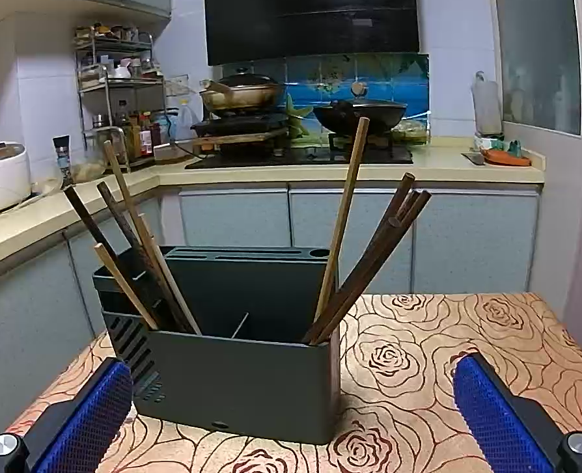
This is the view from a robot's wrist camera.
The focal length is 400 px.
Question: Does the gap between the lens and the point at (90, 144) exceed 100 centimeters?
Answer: Yes.

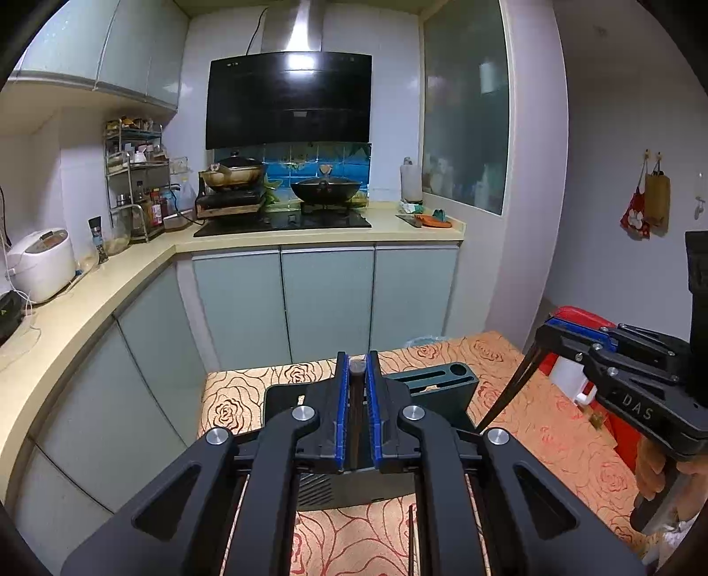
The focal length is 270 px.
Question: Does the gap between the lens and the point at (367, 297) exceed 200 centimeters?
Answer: No.

